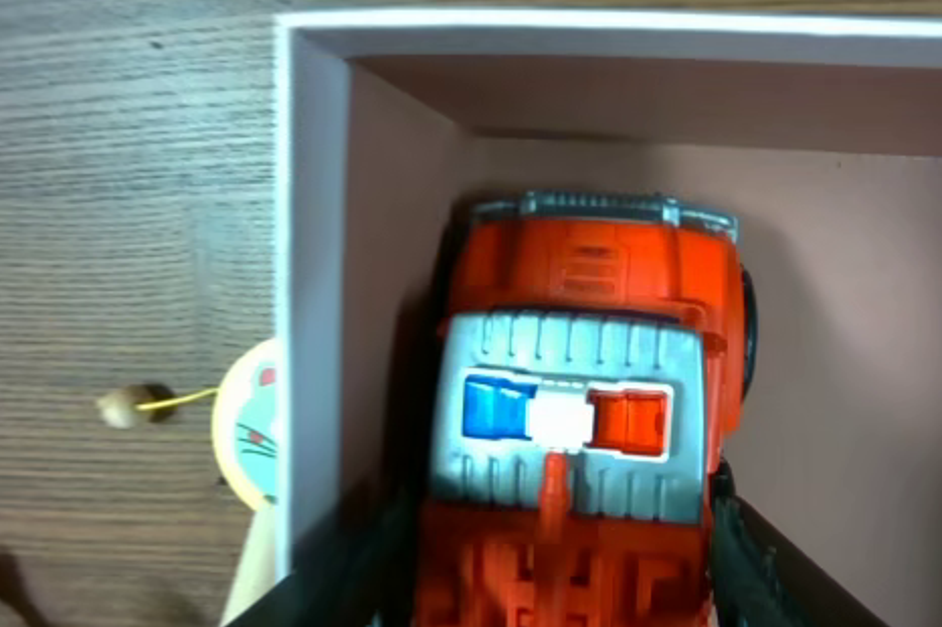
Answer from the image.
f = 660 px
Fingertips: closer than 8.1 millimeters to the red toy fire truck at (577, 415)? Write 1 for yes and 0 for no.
0
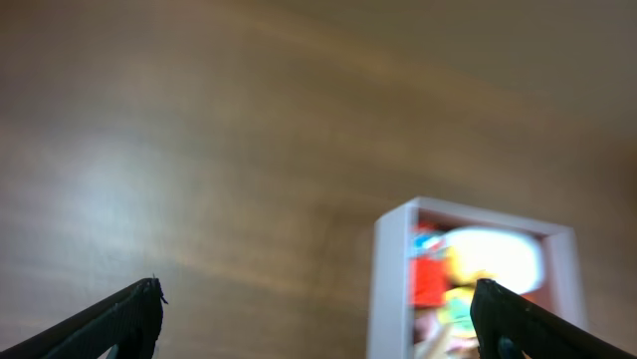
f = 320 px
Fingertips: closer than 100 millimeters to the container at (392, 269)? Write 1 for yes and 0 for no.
0
